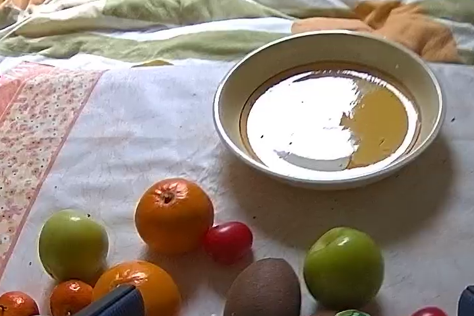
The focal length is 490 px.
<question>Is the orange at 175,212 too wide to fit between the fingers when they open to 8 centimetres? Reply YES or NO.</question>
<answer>NO.</answer>
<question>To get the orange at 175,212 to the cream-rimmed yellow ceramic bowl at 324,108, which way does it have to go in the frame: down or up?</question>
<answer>up</answer>
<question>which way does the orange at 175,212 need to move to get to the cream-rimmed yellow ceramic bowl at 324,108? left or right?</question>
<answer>right</answer>
